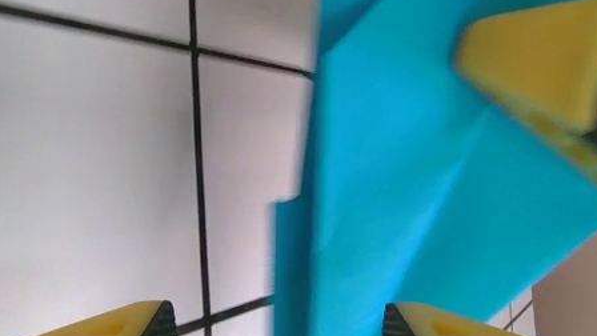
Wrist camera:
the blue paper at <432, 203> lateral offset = Right: 4 centimeters
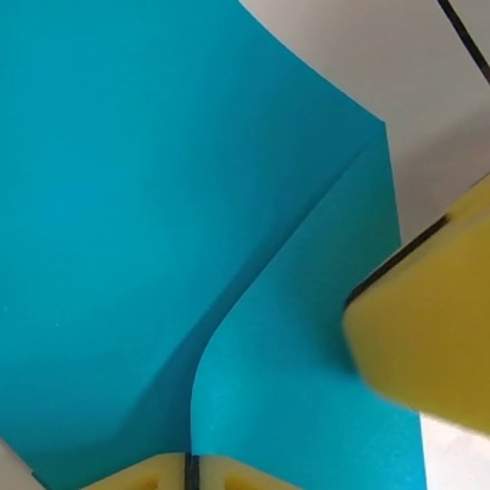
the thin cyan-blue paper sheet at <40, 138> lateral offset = Left: 3 centimeters
